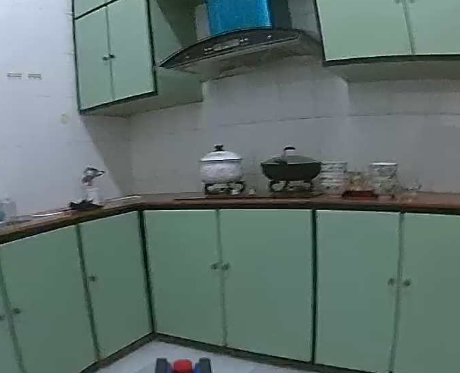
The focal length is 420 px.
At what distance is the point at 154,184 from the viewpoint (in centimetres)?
277.8

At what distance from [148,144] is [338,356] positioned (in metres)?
1.830

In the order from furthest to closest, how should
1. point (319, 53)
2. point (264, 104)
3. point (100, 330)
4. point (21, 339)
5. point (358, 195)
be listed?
point (264, 104)
point (319, 53)
point (100, 330)
point (358, 195)
point (21, 339)

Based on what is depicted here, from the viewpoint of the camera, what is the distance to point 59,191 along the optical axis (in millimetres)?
2311

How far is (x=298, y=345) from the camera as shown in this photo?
176.0 centimetres

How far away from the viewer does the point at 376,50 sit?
1570mm

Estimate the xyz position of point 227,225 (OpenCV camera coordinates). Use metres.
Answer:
(-0.011, 0.180, 1.893)

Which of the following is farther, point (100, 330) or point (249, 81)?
point (249, 81)

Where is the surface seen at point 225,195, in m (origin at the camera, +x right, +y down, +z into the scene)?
(-0.021, 0.044, 2.039)

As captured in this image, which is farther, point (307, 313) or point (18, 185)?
point (18, 185)

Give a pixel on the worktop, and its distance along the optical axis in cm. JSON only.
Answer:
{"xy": [370, 202], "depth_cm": 155.5}

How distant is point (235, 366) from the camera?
1.850m

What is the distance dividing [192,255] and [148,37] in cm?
119.4

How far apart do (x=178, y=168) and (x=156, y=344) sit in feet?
3.668

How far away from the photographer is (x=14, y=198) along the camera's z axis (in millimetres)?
2042

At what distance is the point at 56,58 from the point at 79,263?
134.6 cm

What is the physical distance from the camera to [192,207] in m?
1.990

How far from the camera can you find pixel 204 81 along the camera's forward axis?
2.506m
